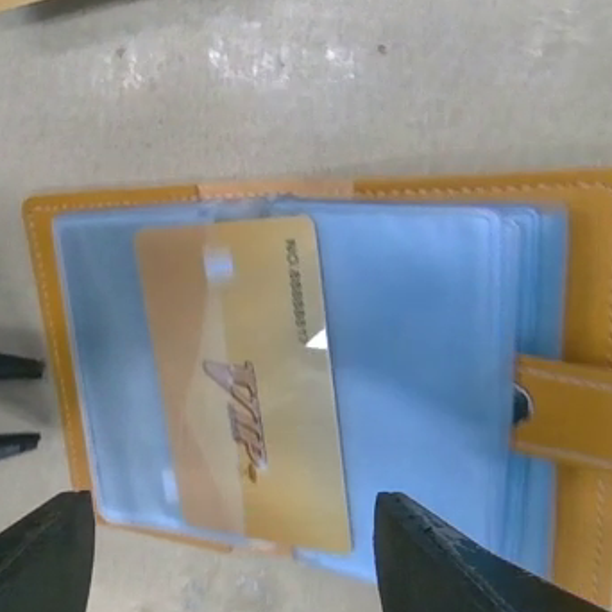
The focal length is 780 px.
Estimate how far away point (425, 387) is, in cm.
17.1
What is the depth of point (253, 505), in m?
0.209
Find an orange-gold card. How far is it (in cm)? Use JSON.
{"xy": [233, 296], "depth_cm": 19.1}
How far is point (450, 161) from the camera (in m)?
0.172
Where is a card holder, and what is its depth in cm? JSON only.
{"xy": [596, 194], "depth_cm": 15.7}
